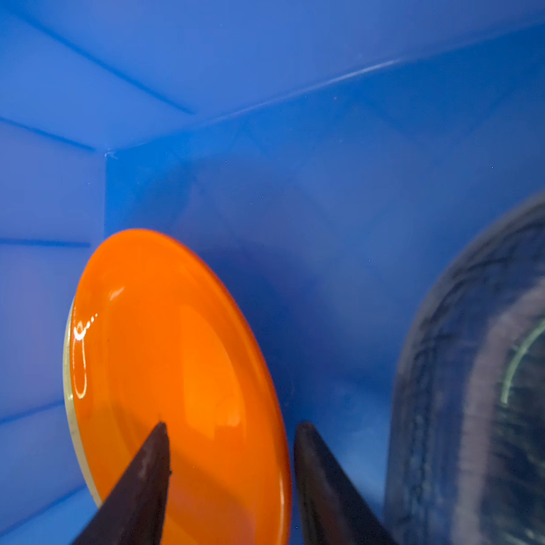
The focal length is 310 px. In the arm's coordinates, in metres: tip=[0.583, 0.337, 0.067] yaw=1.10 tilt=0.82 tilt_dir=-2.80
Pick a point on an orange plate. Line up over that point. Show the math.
Orange plate: pixel (160, 339)
Going straight down, the gripper lands at: (285, 406)
Gap right in the picture ≈ -0.063 m
Gap up in the picture ≈ 0.020 m
Picture right, in the arm's axes = (cos(yaw), sin(yaw)) = (cos(1.10), sin(1.10)) = (0.454, 0.891)
Picture up, in the arm's axes = (-sin(yaw), cos(yaw)) = (-0.891, 0.454)
Move = gap right * picture right + gap up * picture up = -0.063 * (0.454, 0.891) + 0.020 * (-0.891, 0.454) = (-0.046, -0.047) m
Target = tip + move = (0.583, 0.337) + (-0.046, -0.047) = (0.537, 0.290) m
Length of the move = sqrt((-0.046)^2 + (-0.047)^2) = 0.066 m
Lined up already (within 0.02 m)? 0.066 >= 0.02, so no
